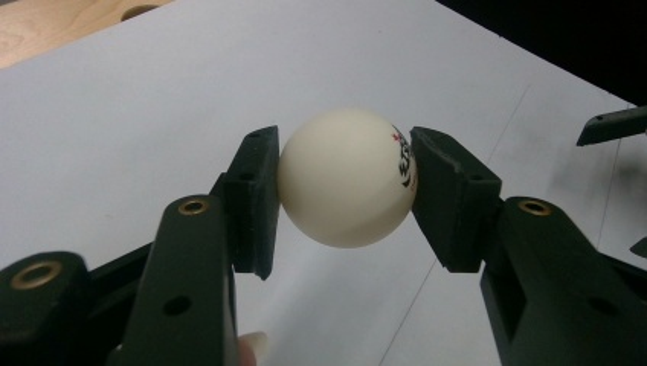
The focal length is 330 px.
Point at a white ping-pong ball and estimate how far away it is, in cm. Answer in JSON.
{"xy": [344, 179], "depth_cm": 8.8}
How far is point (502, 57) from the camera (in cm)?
35.0
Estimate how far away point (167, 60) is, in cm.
25.3
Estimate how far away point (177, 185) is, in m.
0.197
